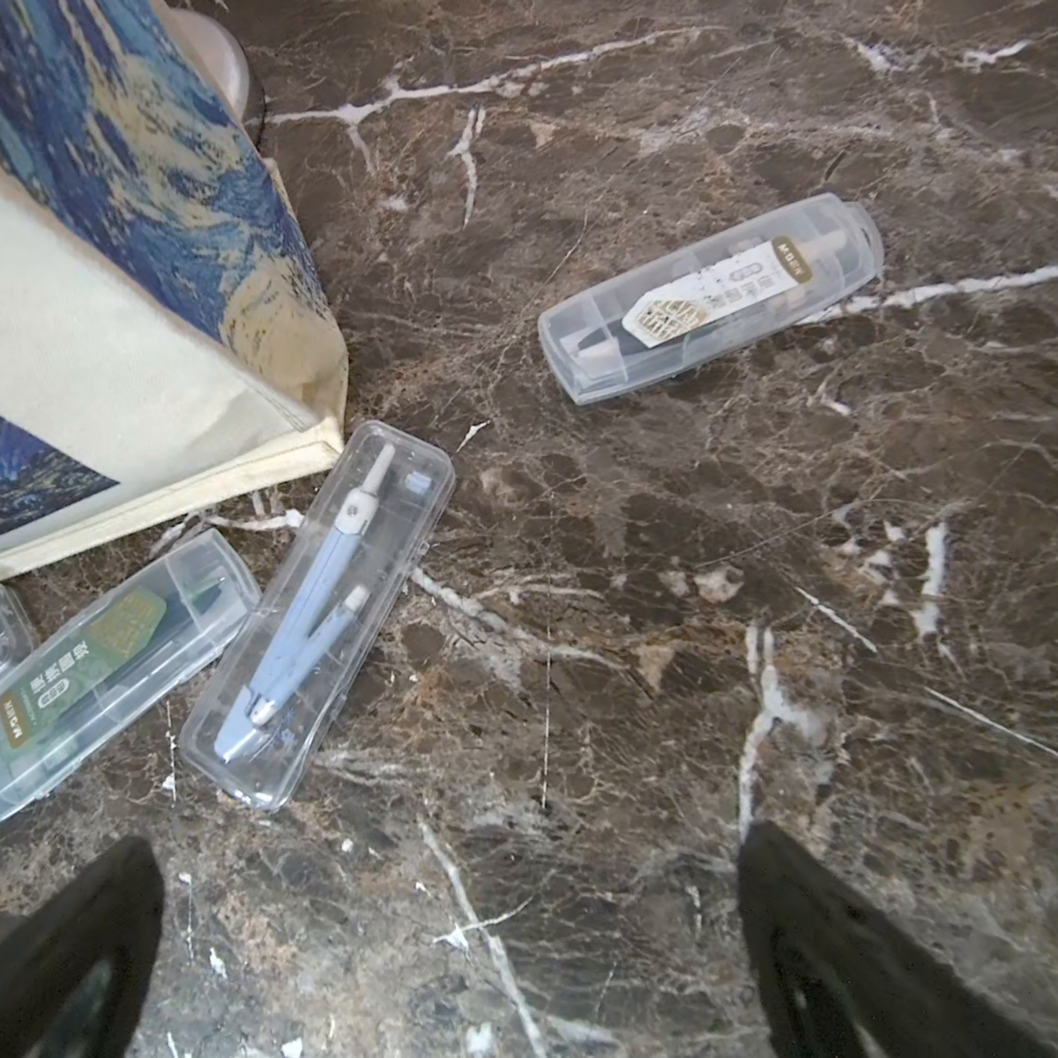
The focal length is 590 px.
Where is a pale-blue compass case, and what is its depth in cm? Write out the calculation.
Position in the image: (316, 614)
Edge pixels: (270, 584), (372, 643)
Size in pixels = sqrt((372 - 270)^2 + (643 - 584)^2) = 118 px
True size ≈ 4.7 cm
Depth = focal length * true size / size in pixels = 590 * 4.7 / 118 = 23.5 cm
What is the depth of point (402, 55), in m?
0.328
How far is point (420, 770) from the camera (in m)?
0.213
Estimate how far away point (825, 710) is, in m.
0.199
